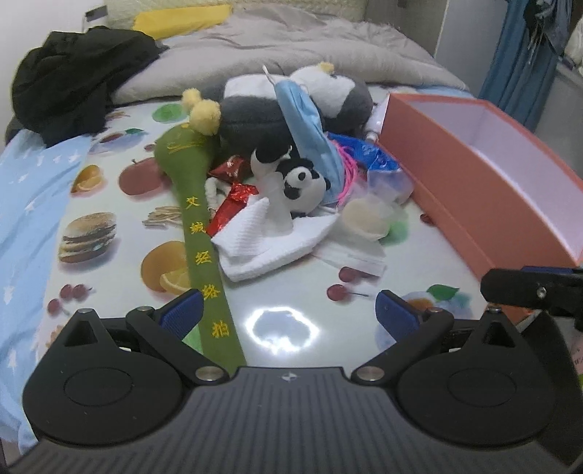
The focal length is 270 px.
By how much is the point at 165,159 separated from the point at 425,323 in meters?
0.359

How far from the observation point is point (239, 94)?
350 mm

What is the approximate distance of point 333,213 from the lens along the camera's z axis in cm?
34.5

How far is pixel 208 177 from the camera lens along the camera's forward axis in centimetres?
34.8

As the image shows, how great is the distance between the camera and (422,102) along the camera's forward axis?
1.246 feet

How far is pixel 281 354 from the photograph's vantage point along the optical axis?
225mm

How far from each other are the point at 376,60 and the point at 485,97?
2.070 metres

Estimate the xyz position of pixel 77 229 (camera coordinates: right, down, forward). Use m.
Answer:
(-0.296, 0.001, 0.295)

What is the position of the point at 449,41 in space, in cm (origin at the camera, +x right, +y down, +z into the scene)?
(118.2, -139.6, 140.5)

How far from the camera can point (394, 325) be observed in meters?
0.115

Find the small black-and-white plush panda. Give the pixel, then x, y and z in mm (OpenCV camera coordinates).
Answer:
(302, 190), at (14, -43, 303)

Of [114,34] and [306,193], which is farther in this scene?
[114,34]

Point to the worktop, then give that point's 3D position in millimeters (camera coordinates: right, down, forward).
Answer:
(284, 292), at (-6, 63, 266)

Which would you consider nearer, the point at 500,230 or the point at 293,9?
the point at 500,230

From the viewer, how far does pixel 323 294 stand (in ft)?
0.876

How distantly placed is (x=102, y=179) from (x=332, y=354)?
41.8 cm

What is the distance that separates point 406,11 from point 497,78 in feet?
3.250

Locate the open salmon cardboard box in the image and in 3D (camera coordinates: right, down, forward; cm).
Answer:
(485,182), at (21.9, -5.2, 24.7)

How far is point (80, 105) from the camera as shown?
0.436m
